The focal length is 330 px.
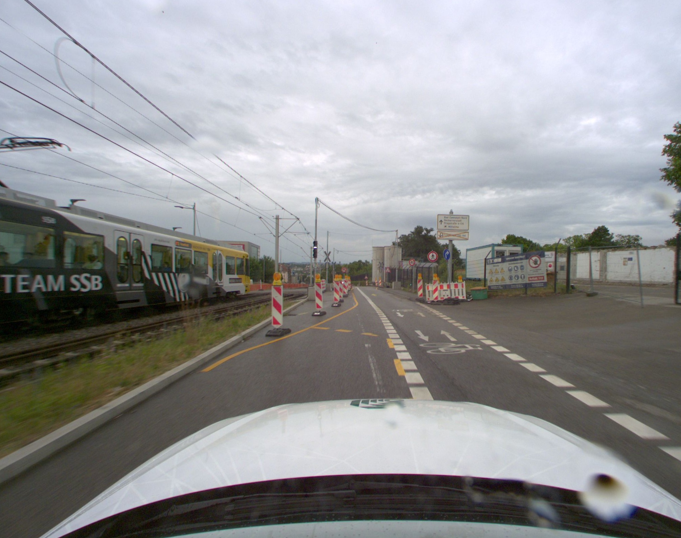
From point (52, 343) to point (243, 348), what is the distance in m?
5.48

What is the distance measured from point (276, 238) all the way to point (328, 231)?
7499 mm

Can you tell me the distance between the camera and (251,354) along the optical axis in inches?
260

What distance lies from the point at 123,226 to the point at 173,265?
10.6 feet

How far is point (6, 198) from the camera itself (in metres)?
9.21

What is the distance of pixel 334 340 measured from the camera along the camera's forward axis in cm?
777

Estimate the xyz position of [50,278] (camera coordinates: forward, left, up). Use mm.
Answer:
(9904, 7890, -272)

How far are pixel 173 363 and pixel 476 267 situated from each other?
86.5 ft

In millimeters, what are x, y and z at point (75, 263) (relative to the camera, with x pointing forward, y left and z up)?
(11846, 8669, 169)

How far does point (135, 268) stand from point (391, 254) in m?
61.8

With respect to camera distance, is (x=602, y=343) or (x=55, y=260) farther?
(x=55, y=260)

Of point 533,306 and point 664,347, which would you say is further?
point 533,306

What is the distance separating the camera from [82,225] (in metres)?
11.0

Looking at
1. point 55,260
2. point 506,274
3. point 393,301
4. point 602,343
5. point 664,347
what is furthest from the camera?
point 393,301

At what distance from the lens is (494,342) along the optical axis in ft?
22.7

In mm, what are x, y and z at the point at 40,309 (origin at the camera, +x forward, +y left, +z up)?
(9641, 7927, -1076)

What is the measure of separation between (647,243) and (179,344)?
28762 mm

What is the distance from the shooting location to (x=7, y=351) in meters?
8.13

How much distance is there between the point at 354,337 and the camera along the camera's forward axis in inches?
319

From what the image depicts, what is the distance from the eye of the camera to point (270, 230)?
3224 centimetres

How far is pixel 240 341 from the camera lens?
26.7ft

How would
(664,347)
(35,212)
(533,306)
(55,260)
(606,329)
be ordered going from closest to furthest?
(664,347) → (606,329) → (35,212) → (55,260) → (533,306)
